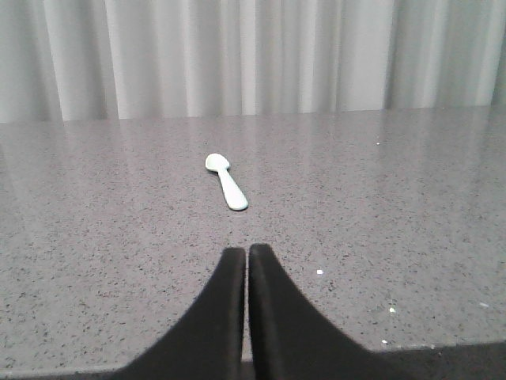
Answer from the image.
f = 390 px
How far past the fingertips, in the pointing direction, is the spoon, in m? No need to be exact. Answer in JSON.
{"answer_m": 0.40}
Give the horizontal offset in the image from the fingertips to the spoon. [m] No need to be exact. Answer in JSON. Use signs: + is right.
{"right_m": -0.03}
